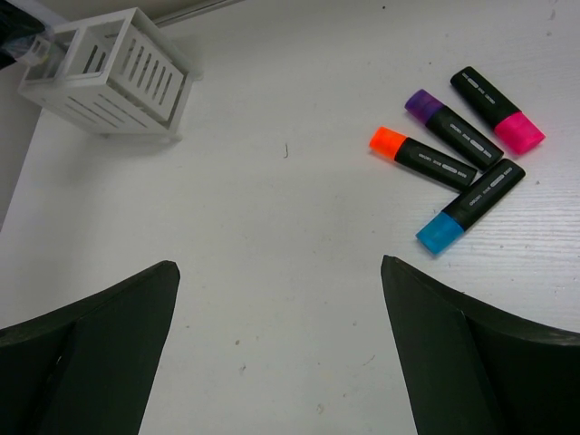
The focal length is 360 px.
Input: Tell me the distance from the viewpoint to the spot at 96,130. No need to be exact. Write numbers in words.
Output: fifty-five centimetres
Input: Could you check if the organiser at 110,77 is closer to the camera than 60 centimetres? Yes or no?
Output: yes
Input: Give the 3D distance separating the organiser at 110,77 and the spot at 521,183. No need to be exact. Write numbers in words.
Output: forty-four centimetres
